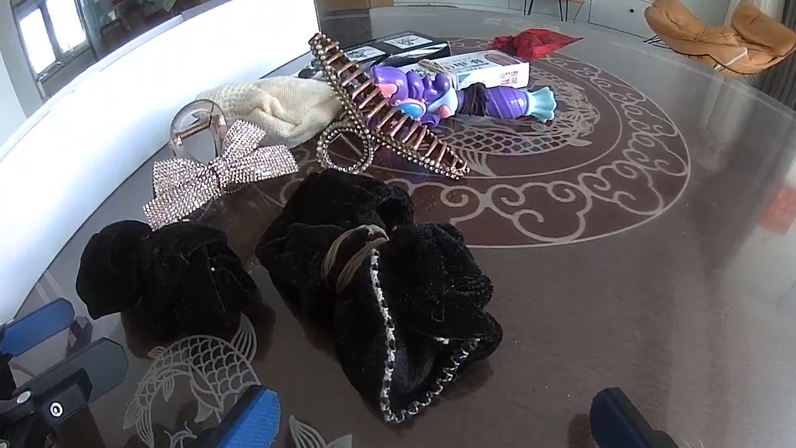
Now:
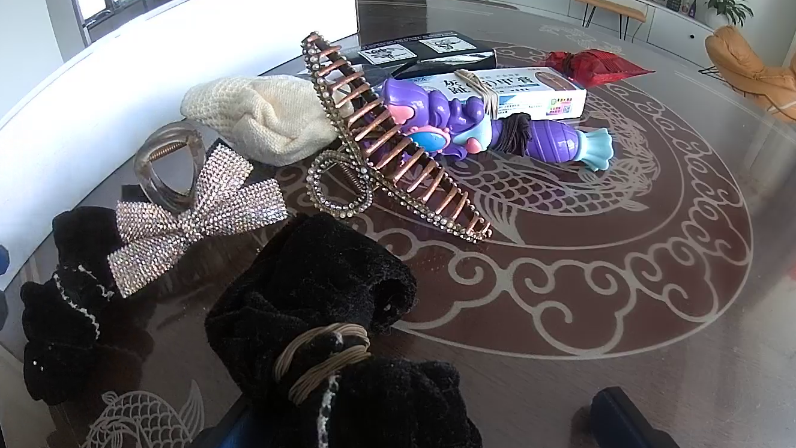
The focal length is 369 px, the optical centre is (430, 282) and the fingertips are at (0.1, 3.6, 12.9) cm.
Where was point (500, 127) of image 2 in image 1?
[463, 95]
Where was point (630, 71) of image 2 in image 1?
[562, 41]
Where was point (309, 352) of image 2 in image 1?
[350, 242]
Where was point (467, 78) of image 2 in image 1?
[430, 65]
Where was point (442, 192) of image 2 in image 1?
[426, 144]
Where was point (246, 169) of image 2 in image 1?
[263, 136]
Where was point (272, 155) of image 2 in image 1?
[280, 139]
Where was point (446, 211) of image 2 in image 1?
[432, 155]
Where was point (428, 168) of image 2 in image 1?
[413, 128]
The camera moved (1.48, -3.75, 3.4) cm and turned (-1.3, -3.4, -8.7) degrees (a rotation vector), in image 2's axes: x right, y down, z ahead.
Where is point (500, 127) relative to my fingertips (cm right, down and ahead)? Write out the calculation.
Match in image 1: (463, 95)
Lens distortion: too large to triangulate
Depth by eye ~ 15.5 cm
Right of the camera ~ 3.2 cm
Down from the camera ~ -7.1 cm
From the fingertips = (right, down, depth) - fingertips = (3.2, -7.1, 15.5) - (0.1, 3.6, 12.9) = (3.1, -10.7, 2.6) cm
Between the fingers? no
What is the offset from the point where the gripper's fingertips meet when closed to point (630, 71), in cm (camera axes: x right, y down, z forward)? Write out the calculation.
Match in image 1: (562, 41)
Lens distortion: too large to triangulate
Depth by eye ~ 18.2 cm
Right of the camera ~ 12.8 cm
Down from the camera ~ -13.5 cm
From the fingertips = (right, down, depth) - fingertips = (12.8, -13.5, 18.2) - (0.1, 3.6, 12.9) = (12.7, -17.1, 5.3) cm
Between the fingers? no
